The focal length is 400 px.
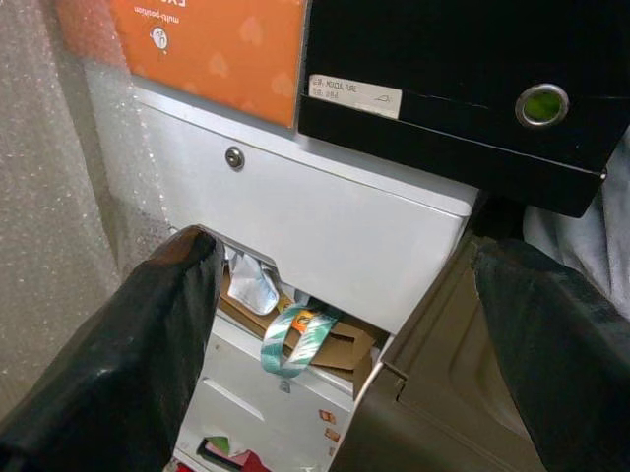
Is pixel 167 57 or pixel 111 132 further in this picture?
pixel 111 132

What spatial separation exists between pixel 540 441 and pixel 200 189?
38.4cm

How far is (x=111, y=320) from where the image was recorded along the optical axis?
61mm

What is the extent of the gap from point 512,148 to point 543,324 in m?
0.20

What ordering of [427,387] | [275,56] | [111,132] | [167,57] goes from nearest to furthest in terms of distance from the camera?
[427,387] → [275,56] → [167,57] → [111,132]

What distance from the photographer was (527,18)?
0.20 m

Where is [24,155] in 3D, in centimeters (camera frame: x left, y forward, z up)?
(26.9, 36.5, 7.0)

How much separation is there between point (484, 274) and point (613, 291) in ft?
0.68

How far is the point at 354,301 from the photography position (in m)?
0.39

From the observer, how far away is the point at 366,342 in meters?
0.44

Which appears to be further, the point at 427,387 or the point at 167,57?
the point at 167,57

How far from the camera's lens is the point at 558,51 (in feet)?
0.68

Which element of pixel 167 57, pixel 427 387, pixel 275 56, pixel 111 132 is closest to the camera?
pixel 427 387

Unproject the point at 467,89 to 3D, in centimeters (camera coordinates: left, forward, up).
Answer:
(-9.0, 23.7, 8.5)

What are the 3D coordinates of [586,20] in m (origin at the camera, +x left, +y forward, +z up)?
(-0.133, 0.195, 0.104)

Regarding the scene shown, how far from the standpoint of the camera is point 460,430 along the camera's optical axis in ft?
0.61

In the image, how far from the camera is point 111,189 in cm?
44.8

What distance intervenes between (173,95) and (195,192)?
9.9 centimetres

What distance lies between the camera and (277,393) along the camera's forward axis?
1.725 feet

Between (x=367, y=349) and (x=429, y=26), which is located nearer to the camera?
(x=429, y=26)

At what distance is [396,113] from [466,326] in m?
0.14

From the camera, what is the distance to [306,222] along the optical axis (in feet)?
1.21

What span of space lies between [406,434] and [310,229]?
213 mm
